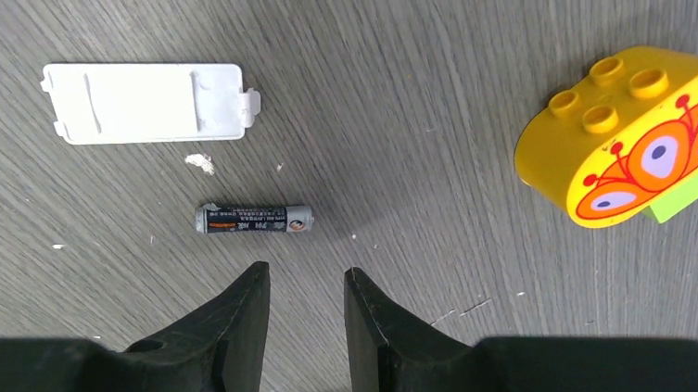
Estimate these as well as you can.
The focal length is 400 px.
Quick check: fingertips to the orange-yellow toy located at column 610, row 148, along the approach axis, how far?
around 1.5 centimetres
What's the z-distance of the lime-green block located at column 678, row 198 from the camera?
around 15.1 centimetres
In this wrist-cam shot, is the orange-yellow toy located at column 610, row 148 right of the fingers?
yes
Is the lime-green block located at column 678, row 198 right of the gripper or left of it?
right
